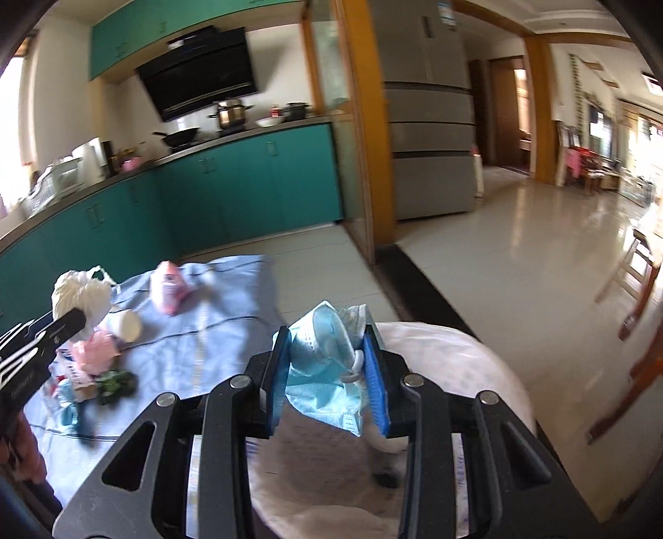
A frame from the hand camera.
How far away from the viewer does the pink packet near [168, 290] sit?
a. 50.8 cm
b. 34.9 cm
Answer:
b
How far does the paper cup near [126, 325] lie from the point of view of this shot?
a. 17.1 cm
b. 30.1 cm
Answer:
b
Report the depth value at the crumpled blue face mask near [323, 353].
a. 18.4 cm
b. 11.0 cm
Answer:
b
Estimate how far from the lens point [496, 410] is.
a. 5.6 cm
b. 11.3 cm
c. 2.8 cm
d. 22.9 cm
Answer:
a
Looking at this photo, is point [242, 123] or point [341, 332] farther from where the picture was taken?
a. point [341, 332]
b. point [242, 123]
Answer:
b
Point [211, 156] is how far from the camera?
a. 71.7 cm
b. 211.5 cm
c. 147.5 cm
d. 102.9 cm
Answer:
c
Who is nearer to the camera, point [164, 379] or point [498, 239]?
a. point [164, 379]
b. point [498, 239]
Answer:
a
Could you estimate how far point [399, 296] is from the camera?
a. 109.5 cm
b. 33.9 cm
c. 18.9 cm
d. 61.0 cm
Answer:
a
